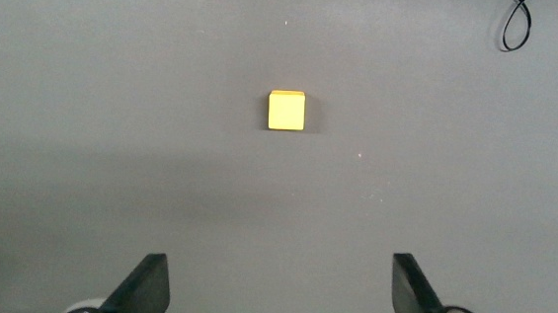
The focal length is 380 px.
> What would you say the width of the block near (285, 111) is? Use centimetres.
5.2 centimetres
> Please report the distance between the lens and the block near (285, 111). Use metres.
0.545 metres
